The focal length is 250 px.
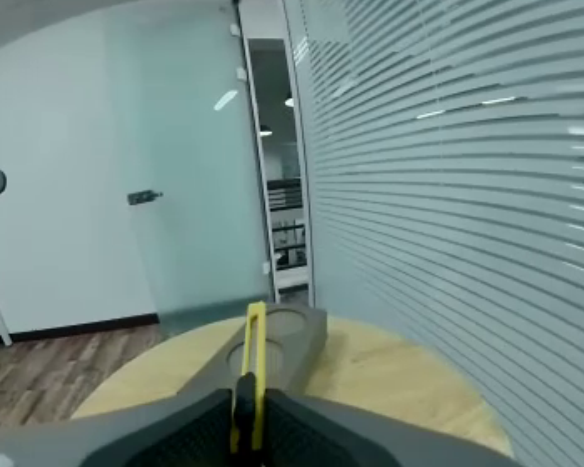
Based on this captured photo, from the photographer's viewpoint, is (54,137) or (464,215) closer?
(464,215)

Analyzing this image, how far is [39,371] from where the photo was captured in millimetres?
1061

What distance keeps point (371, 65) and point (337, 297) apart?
0.659 metres

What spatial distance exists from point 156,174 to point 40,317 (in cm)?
159.7

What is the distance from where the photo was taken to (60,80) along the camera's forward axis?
1.164m

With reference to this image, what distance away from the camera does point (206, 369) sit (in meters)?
0.274

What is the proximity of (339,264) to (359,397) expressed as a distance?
20.32 inches

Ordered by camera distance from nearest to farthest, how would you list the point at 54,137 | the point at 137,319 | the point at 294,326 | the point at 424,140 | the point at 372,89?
the point at 294,326 → the point at 424,140 → the point at 372,89 → the point at 54,137 → the point at 137,319

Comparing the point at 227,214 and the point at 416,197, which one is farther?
the point at 227,214

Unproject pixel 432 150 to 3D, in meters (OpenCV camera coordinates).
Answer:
(0.248, -0.147, 0.423)

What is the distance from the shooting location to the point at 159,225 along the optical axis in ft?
5.101

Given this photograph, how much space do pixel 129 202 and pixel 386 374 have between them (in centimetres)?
160.8

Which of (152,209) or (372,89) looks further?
(152,209)

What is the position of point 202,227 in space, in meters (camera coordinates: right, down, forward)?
(-0.608, -0.049, 1.660)

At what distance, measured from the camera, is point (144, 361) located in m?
0.373

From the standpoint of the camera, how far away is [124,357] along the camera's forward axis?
133.6 centimetres

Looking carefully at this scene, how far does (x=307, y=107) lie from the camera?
806 mm

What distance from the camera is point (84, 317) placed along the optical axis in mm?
1513

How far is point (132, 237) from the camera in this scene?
1.532m

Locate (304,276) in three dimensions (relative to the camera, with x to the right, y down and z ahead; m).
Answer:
(0.115, 0.371, 2.203)

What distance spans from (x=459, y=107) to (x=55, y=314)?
8.353 feet

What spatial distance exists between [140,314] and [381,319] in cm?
179.3

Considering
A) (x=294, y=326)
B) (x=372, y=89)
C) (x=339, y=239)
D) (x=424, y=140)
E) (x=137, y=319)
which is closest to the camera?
(x=294, y=326)
